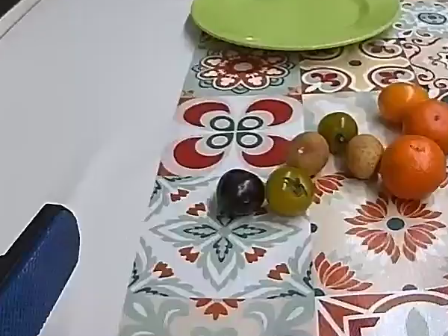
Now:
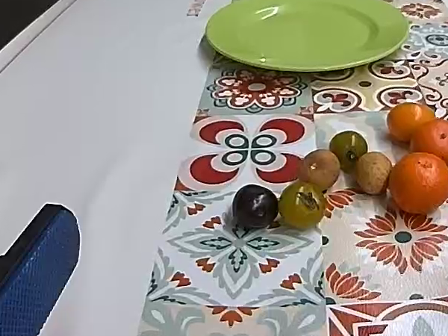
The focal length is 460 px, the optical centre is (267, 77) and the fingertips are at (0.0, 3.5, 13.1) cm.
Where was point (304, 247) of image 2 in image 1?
[292, 235]
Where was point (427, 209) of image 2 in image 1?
[420, 194]
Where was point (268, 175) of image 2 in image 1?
[254, 159]
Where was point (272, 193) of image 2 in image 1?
[258, 177]
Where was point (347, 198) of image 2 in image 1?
[337, 183]
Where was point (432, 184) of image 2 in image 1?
[426, 168]
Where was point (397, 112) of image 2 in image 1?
[388, 92]
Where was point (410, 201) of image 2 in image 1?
[402, 186]
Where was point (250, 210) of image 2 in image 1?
[235, 196]
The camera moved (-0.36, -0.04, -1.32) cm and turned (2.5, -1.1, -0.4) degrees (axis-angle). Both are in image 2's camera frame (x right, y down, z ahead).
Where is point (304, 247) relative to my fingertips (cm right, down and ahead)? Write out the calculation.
Match in image 1: (292, 235)
Lens distortion: too large to triangulate
Estimated depth: about 25.5 cm
Right of the camera: about 2.2 cm
Down from the camera: about 9.9 cm
From the fingertips = (right, down, depth) - fingertips = (2.2, 9.9, 25.5) - (0.0, 3.5, 13.1) = (2.2, 6.4, 12.4) cm
Between the fingers? no
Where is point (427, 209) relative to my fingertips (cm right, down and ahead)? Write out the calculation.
Match in image 1: (420, 194)
Lens distortion: too large to triangulate
Estimated depth: about 25.9 cm
Right of the camera: about 9.7 cm
Down from the camera: about 8.0 cm
From the fingertips = (right, down, depth) - fingertips = (9.7, 8.0, 25.9) - (0.0, 3.5, 13.1) = (9.7, 4.5, 12.8) cm
Between the fingers? no
